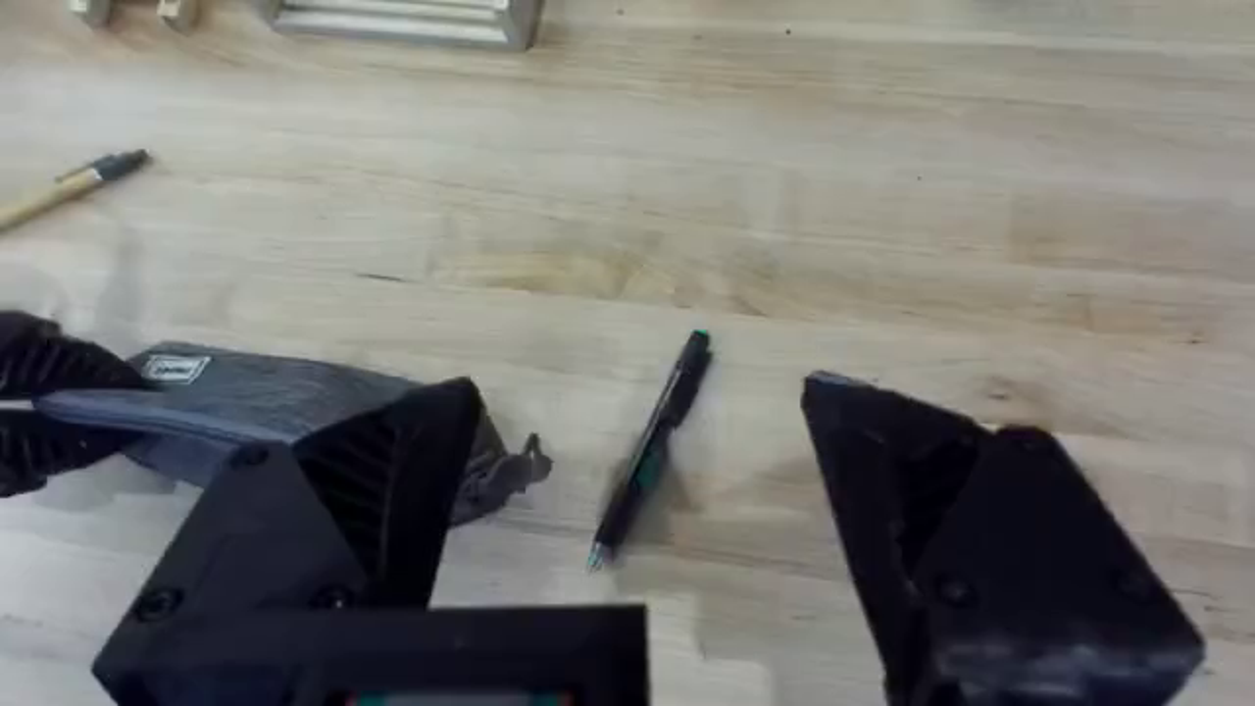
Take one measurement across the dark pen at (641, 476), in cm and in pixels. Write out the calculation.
Actual span ~ 14.0 cm
Edge pixels: (596, 569), (709, 336)
Span in the image = sqrt((709 - 596)**2 + (569 - 336)**2) = 259 px
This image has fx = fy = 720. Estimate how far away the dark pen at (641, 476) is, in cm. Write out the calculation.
Depth = focal length * actual span / span in the image = 720 * 14.0 / 259 = 38.9 cm
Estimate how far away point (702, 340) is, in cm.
39.9
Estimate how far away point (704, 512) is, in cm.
38.6
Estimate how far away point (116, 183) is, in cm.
47.9
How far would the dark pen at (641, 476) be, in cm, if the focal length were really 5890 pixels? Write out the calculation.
Depth = focal length * actual span / span in the image = 5890 * 14.0 / 259 = 318.4 cm
